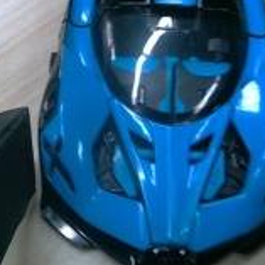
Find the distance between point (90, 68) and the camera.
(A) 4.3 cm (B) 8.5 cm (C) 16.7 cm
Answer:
(B) 8.5 cm
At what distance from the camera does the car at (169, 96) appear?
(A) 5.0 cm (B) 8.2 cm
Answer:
(B) 8.2 cm
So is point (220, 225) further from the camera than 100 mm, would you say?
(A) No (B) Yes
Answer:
(A) No
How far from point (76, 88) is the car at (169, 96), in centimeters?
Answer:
2.2 cm
